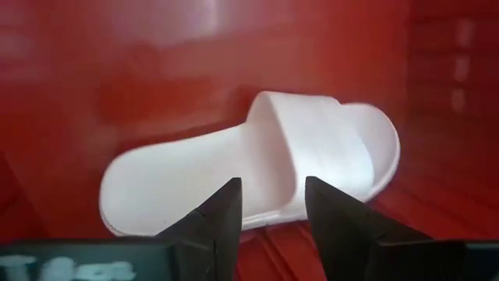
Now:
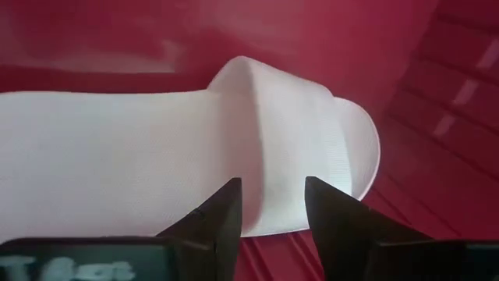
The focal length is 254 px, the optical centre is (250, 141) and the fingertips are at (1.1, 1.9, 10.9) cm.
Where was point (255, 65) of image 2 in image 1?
[273, 95]
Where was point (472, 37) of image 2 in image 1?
[444, 26]
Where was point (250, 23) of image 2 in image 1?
[266, 69]
